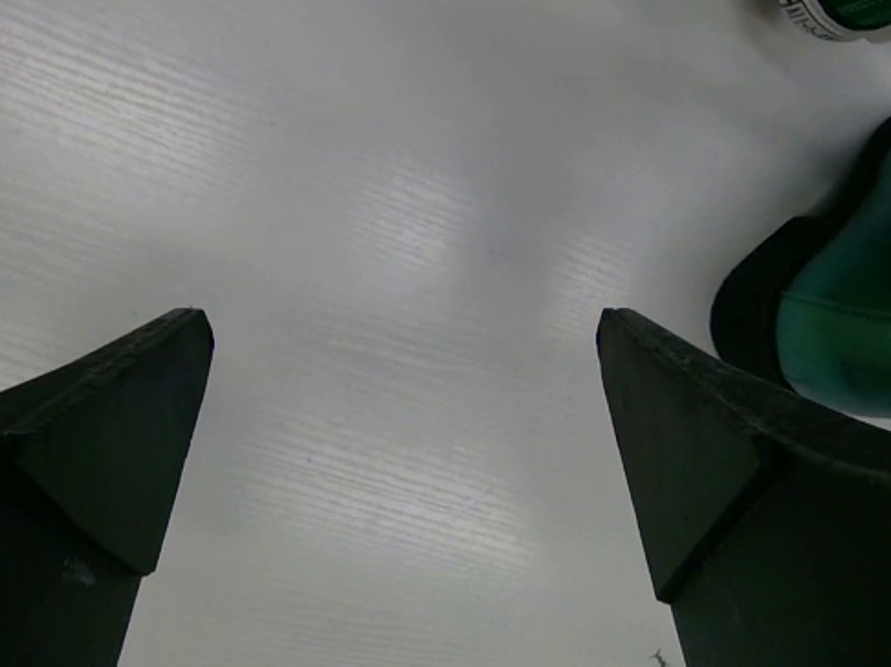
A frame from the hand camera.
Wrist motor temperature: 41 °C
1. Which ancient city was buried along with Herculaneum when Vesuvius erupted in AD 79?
Pompeii
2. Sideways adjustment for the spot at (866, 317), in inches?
right 8 inches
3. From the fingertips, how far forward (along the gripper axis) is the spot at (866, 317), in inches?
3 inches
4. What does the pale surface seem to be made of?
It seems to be wood, or something with a wood-grain finish.
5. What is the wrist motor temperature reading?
41 °C
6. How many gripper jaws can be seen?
Two gripper jaws can be seen.
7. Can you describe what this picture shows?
Two dark gripper jaws reach over a pale, grained surface, with a green and black object at the right and part of a round green and white item in the top right corner.
